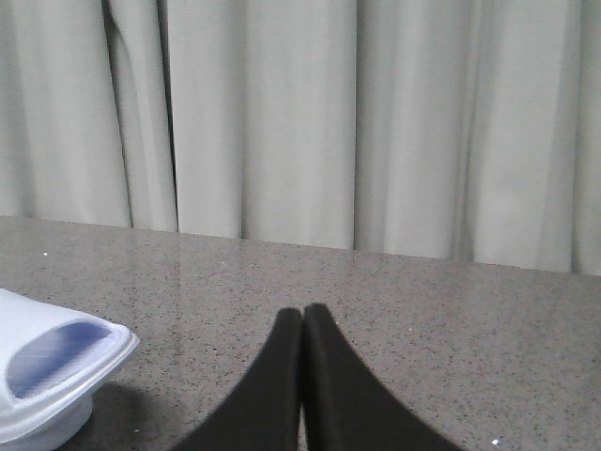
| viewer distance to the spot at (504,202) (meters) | 0.617 |
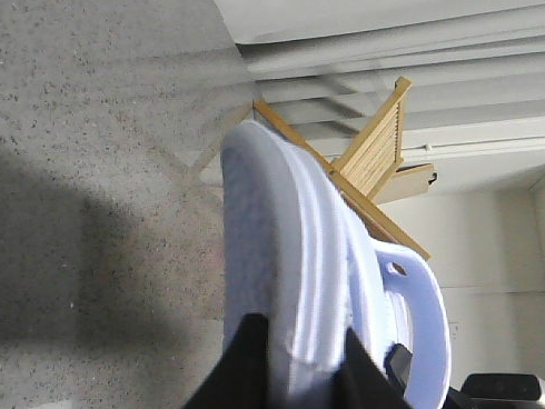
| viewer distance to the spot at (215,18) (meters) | 0.768 |
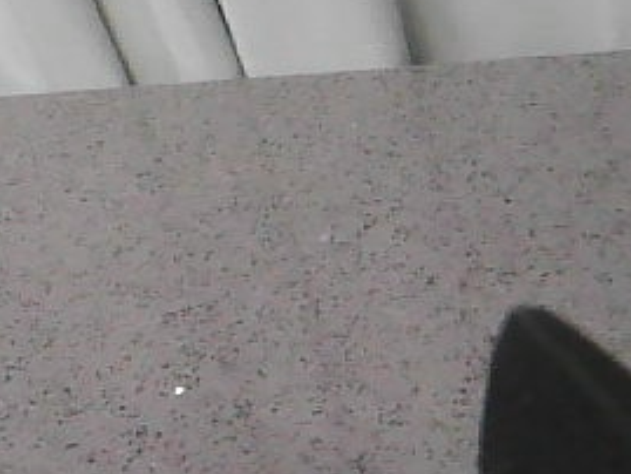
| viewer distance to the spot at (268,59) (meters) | 0.646 |
